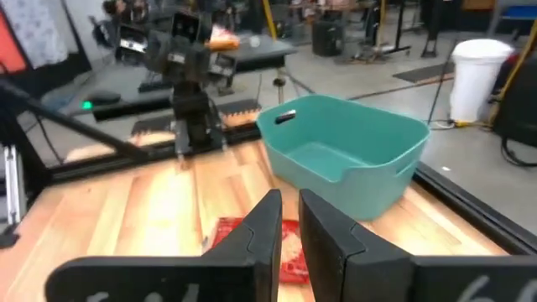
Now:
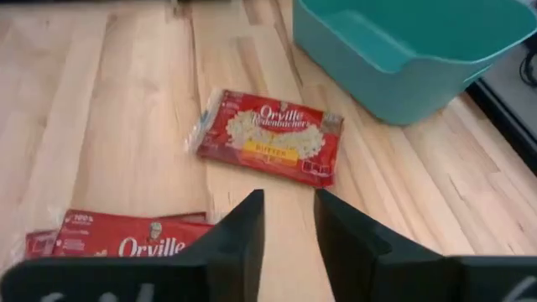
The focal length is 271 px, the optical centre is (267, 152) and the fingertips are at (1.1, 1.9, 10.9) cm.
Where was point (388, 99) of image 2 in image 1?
[345, 201]
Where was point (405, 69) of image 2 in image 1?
[344, 177]
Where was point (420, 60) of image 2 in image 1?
[352, 169]
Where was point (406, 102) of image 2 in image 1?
[359, 201]
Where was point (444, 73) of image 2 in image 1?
[377, 174]
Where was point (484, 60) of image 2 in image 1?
[398, 160]
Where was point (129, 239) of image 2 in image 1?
out of view
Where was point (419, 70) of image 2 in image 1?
[356, 176]
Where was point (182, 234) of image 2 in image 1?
out of view
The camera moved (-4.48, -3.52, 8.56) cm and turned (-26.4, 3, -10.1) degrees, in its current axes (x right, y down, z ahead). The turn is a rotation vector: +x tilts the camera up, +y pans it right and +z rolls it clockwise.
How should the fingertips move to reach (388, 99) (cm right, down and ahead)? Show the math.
In image 1: (345, 201)
Lens distortion: small
Corrected for the turn = (345, 201) rotated by (26.4, -3, 10.1) degrees = (332, 86)
Disparity in x = 332 - 388 = -56 px
Pixels from centre = 332 - 267 = 65 px
Depth = (focal length × move right - pixels from centre × move ahead) / disparity = (271 × (-4.48) - 65 × 8.56) / (-56) = (-1214.08 - 556.4) / (-56) = -1770.48 / (-56) = 31.6 cm
Right of the camera ≈ 14.2 cm
Down from the camera ≈ -6.3 cm
Offset = (right, down, depth) - fingertips = (14.2, -6.3, 31.6) - (1.1, 1.9, 10.9) = (13.1, -8.2, 20.7) cm
Would closing now pinch that exact spot? no
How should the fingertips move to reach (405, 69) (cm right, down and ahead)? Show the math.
In image 1: (344, 177)
Lens distortion: small
Corrected for the turn = (344, 177) rotated by (26.4, -3, 10.1) degrees = (338, 62)
Disparity in x = 338 - 405 = -67 px
Pixels from centre = 338 - 267 = 71 px
Depth = (focal length × move right - pixels from centre × move ahead) / disparity = (271 × (-4.48) - 71 × 8.56) / (-67) = (-1214.08 - 607.76) / (-67) = -1821.84 / (-67) = 27.2 cm
Right of the camera ≈ 14.0 cm
Down from the camera ≈ -8.5 cm
Offset = (right, down, depth) - fingertips = (14.0, -8.5, 27.2) - (1.1, 1.9, 10.9) = (12.9, -10.4, 16.3) cm
Would closing now pinch that exact spot? no
